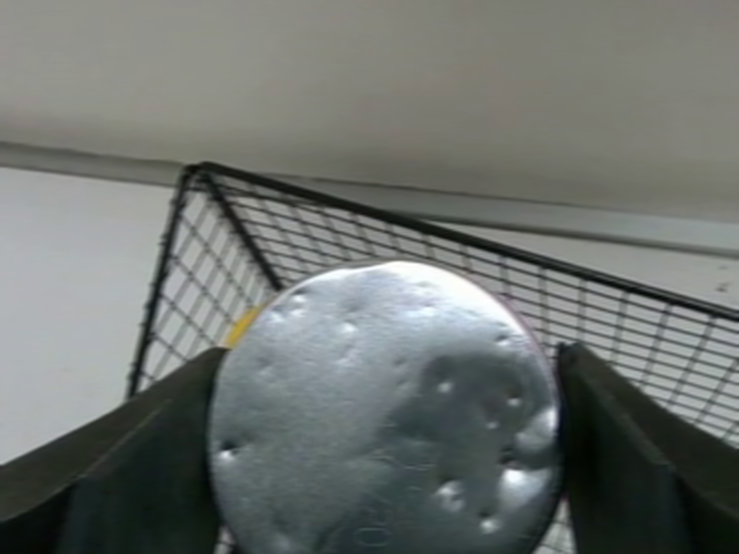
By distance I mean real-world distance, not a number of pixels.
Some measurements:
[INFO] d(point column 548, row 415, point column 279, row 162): 0.456 m
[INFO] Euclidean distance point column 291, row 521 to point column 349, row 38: 0.351 m
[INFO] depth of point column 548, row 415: 0.125 m
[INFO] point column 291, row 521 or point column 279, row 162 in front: point column 291, row 521
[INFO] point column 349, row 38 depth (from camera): 0.431 m
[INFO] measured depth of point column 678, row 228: 0.492 m
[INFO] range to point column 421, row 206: 0.535 m
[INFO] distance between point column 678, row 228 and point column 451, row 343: 0.412 m
